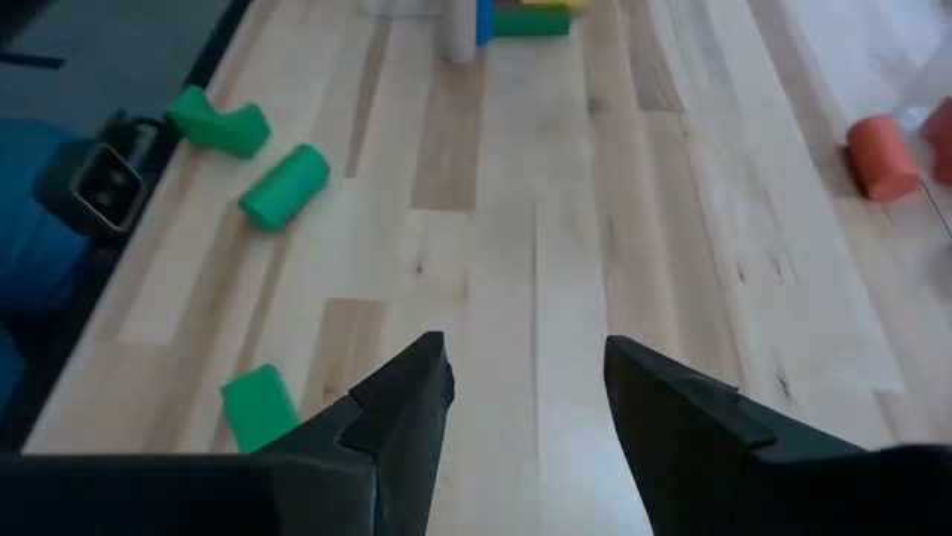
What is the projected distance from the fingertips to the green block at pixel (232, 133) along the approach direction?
26.2cm
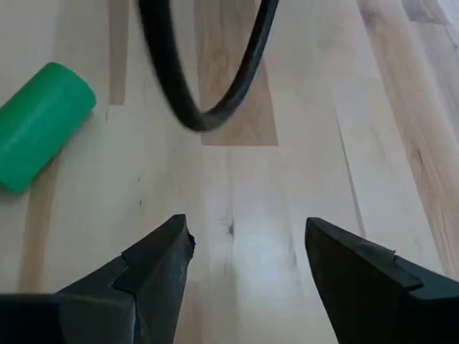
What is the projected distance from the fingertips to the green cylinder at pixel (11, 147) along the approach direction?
3.6cm
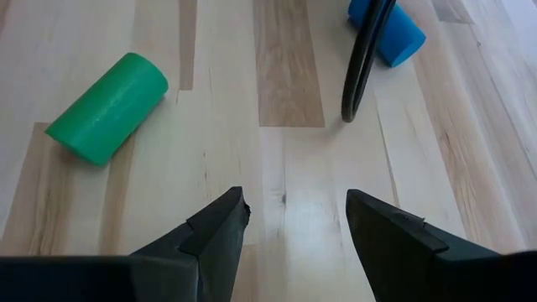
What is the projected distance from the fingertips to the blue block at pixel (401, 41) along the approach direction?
11.9cm
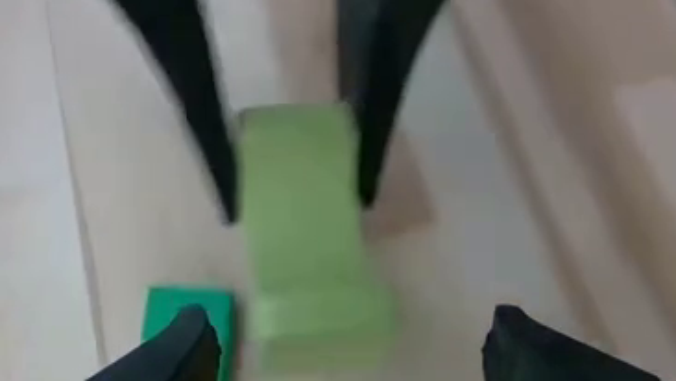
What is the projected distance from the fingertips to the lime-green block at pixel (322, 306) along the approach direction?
3.8cm
